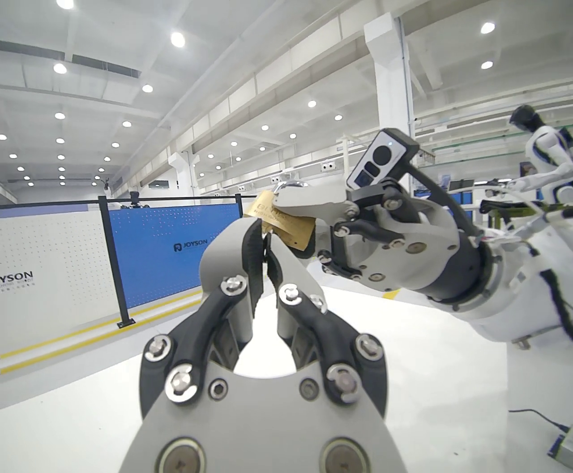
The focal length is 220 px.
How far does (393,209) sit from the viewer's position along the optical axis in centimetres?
12.9

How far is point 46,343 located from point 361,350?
2.409m

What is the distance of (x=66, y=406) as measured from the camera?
1.076ft

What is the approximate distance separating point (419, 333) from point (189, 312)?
1948 millimetres

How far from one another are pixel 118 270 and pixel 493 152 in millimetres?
6920

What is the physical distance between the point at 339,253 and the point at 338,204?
0.055 meters

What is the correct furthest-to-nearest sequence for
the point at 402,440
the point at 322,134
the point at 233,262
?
the point at 322,134, the point at 402,440, the point at 233,262

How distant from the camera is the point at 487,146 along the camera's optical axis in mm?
4275

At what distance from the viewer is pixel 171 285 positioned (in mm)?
2172

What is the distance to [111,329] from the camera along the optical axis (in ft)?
5.746

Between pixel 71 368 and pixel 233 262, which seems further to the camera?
pixel 71 368

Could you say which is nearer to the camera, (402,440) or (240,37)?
(402,440)

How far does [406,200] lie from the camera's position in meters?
0.127

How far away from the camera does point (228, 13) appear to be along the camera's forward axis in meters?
2.956

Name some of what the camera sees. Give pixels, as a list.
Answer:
- key (267, 244)

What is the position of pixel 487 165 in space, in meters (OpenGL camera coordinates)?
(4.704, 1.607, -4.321)

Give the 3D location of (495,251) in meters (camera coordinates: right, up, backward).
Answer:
(0.166, -0.009, -0.148)

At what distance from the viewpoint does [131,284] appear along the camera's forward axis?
75.59 inches
